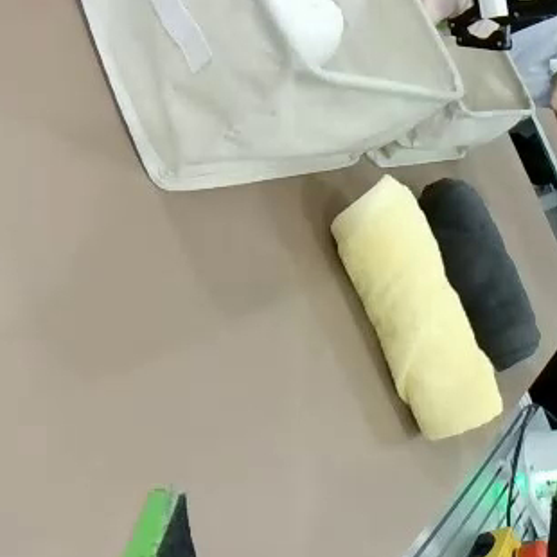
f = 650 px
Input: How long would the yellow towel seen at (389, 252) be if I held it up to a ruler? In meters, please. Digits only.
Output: 0.208
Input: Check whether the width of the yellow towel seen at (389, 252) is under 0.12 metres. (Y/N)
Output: Y
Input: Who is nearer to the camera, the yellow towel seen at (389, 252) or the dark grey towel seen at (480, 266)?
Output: yellow towel
